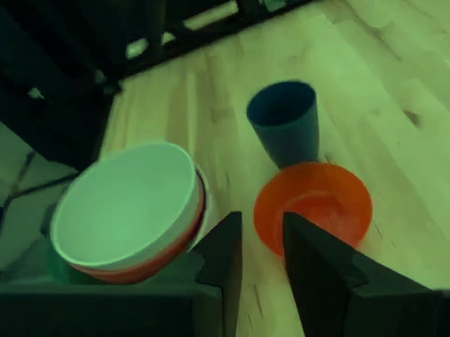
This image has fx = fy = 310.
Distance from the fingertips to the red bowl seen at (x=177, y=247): 177 millimetres.
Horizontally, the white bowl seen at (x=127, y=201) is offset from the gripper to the left.
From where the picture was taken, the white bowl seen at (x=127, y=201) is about 359 millimetres away.
